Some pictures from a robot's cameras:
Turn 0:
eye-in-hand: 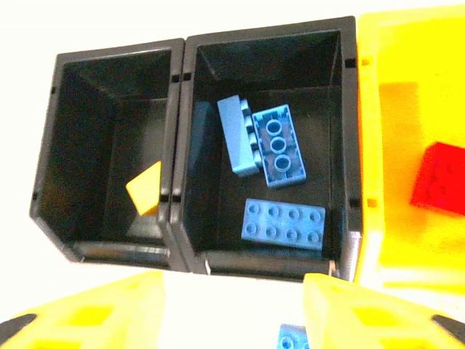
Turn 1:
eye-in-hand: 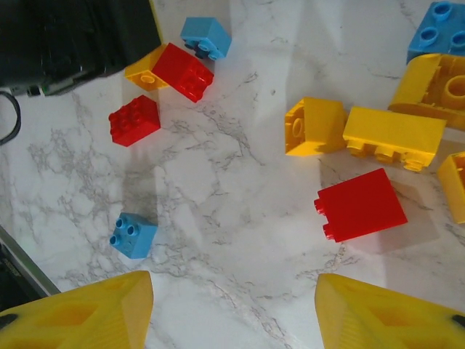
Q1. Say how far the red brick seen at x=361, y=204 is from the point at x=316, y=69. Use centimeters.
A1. Roughly 11.6 cm

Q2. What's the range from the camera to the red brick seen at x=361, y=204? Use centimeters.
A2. Roughly 15.7 cm

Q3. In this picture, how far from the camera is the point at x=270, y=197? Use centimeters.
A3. Roughly 21.7 cm

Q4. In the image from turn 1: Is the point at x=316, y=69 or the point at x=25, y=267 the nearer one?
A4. The point at x=316, y=69

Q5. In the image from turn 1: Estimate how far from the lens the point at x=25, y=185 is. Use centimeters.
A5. Roughly 38.3 cm

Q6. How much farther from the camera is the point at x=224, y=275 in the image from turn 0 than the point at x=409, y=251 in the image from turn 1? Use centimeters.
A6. 5.2 cm

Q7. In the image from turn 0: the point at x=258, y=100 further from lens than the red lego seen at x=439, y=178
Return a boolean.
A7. True

